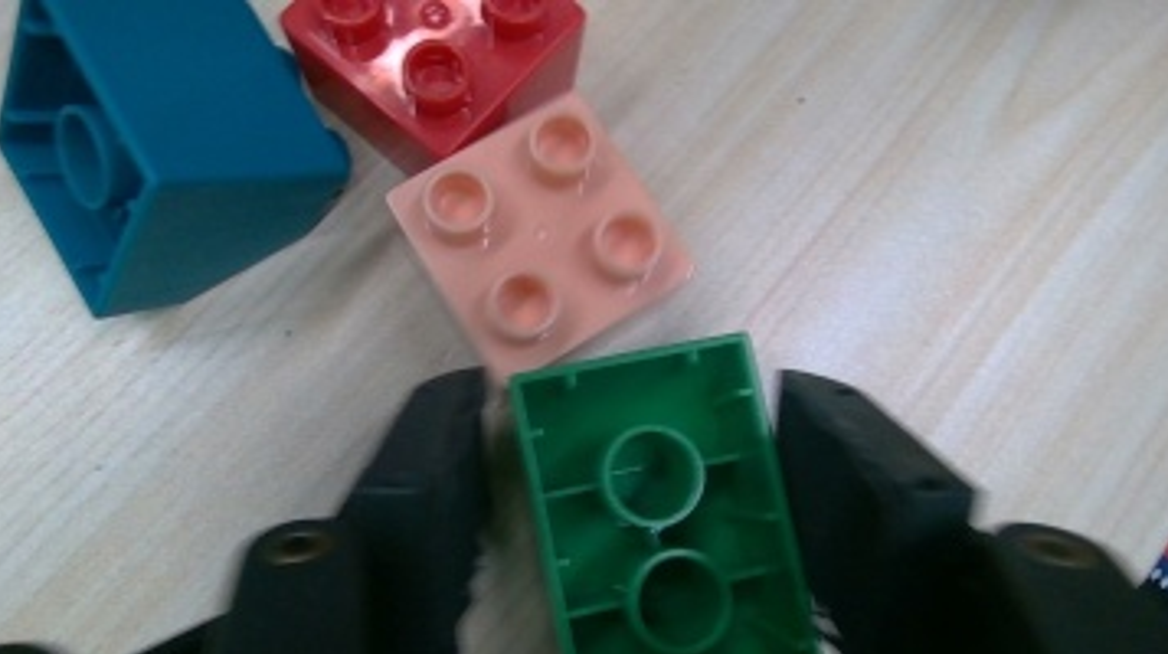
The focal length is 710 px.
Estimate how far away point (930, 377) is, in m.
0.12
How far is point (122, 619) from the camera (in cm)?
10.4
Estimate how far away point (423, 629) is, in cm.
7.1
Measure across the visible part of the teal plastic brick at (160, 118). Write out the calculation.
Physical span ~ 4.2 cm
Opposite edges: (24, 195), (281, 52)
Span in the image = sqrt((281 - 24)**2 + (195 - 52)**2) = 294 px
